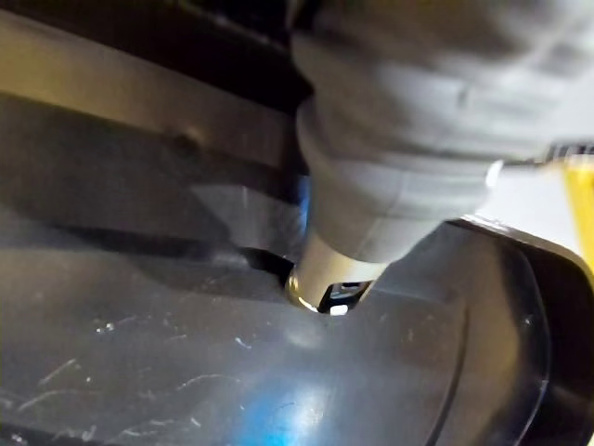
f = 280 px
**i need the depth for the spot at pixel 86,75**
About 12.7 centimeters.

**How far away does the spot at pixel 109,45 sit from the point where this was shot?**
13.4 centimeters from the camera.

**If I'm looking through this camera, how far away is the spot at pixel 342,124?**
Depth: 8.0 centimeters.

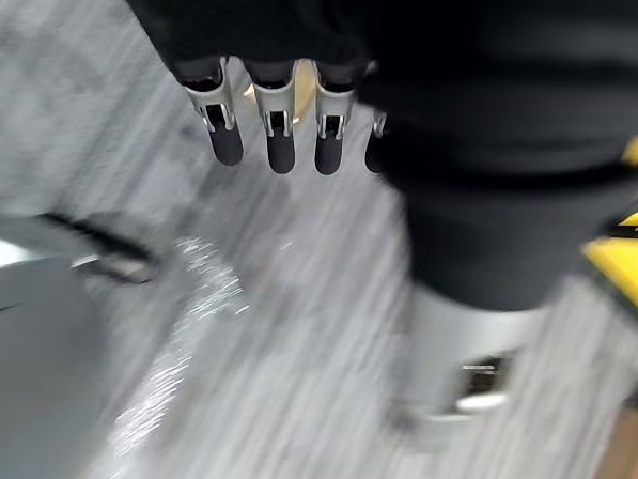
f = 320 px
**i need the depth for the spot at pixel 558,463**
About 86.7 centimeters.

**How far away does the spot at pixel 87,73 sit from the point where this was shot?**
59.4 centimeters from the camera.

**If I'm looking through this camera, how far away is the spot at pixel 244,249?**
Depth: 65.5 centimeters.

